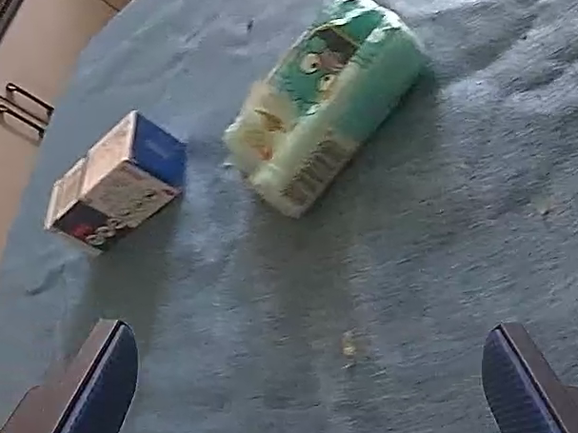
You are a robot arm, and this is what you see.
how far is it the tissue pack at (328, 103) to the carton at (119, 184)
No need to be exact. About 124mm.
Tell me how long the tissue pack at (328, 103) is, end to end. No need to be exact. 81mm.
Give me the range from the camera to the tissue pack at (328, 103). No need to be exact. Close to 195mm.
